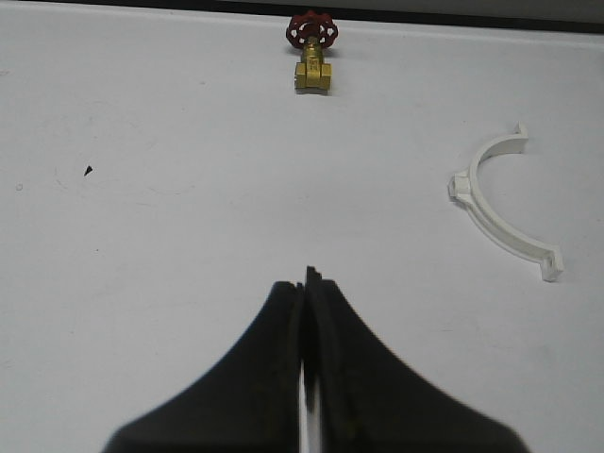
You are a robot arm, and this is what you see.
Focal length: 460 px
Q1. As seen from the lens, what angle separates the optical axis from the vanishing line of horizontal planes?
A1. 58 deg

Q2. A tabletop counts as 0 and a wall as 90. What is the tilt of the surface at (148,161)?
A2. 0 deg

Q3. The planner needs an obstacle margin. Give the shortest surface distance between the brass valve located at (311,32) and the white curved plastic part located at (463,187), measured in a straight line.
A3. 15 cm

